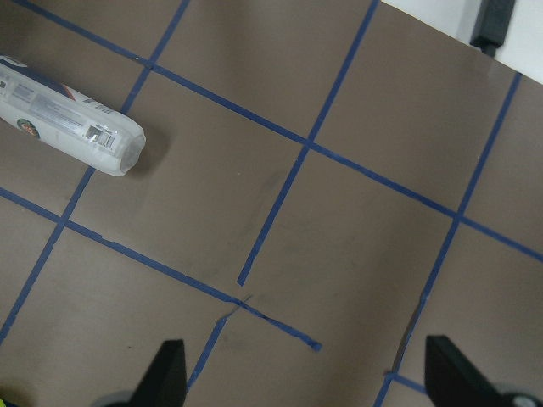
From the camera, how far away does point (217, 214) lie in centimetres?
53.2

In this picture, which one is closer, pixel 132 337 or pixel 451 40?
pixel 132 337

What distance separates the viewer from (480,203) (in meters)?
0.559

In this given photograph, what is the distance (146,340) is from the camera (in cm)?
51.4

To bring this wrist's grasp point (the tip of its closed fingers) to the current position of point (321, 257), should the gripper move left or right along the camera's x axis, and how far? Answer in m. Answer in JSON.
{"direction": "right", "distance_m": 0.054}

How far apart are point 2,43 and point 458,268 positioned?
696mm

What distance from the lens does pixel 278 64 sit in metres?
0.553

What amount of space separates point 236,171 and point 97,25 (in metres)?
0.277

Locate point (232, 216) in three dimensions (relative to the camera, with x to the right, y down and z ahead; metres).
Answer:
(-0.055, 0.016, 0.533)

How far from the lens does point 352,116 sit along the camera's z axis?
55.5 centimetres

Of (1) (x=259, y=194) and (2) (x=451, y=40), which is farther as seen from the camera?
(2) (x=451, y=40)

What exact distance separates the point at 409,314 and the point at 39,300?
1.610 feet

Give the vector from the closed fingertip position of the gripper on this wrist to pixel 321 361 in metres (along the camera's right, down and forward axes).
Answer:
(0.054, 0.153, 0.368)

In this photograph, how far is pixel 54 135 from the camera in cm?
47.2

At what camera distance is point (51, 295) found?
1.669 ft

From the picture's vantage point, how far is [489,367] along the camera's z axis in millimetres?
543

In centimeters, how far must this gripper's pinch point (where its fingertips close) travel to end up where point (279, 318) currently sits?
38.0

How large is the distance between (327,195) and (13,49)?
468 millimetres

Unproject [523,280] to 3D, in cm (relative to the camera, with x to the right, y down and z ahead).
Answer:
(35.6, 10.7, 55.6)

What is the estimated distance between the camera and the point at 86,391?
50.4cm

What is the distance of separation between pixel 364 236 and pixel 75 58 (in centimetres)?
46.3

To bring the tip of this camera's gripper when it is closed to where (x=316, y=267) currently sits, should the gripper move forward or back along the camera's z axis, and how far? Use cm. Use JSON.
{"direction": "forward", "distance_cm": 37.6}

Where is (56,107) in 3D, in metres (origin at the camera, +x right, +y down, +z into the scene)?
(-0.254, -0.115, 0.462)

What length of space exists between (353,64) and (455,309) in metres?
0.374

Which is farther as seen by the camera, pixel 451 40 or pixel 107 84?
pixel 451 40
